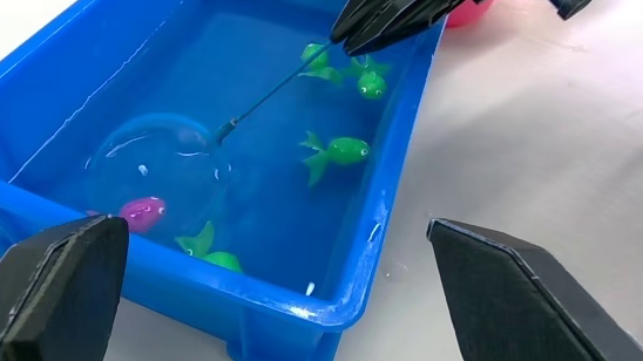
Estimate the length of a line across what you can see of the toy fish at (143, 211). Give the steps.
Physical size: about 1.4 cm
Edge pixels: (136, 199), (152, 225)
Apparent size = sqrt((152 - 136)^2 + (225 - 199)^2) = 31 px
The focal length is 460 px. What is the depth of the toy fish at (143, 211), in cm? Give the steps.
Depth = focal length * physical size / apparent size = 460 * 1.4 / 31 = 20.8 cm
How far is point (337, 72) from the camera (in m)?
0.30
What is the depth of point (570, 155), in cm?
29.8
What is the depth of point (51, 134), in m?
0.23
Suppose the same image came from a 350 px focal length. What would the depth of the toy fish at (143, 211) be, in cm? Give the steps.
Depth = focal length * physical size / apparent size = 350 * 1.4 / 31 = 15.8 cm
